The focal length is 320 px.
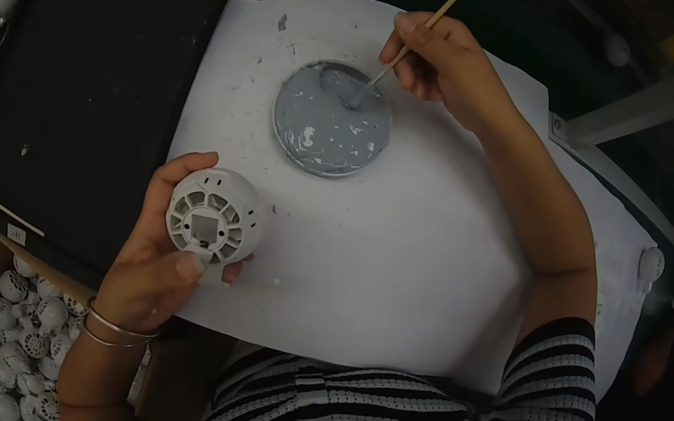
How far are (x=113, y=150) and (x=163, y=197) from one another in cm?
8.2

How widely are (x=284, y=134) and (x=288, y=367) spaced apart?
0.823ft

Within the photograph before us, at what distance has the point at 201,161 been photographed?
18.3 cm

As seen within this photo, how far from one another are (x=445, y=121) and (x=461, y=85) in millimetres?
104

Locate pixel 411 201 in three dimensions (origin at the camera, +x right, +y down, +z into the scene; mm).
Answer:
(68, -7, 282)

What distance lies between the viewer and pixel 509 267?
29.7 cm

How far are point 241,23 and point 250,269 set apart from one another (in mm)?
227

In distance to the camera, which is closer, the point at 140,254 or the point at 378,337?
the point at 140,254

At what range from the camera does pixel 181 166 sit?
18.0 centimetres

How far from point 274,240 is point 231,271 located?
0.06 metres

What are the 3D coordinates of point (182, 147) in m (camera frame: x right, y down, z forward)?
(-0.130, -0.052, 0.242)

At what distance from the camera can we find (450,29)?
188 millimetres

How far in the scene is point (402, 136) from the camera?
0.928ft

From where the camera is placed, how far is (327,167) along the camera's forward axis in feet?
0.83

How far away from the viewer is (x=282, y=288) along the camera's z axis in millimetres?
262

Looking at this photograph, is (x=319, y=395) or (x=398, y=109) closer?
(x=319, y=395)

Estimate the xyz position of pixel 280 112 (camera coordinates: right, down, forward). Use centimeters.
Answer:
(-4.4, -8.0, 24.6)

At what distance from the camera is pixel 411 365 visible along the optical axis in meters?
0.28

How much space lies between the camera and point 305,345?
264 mm

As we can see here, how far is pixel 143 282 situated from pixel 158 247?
0.091 feet
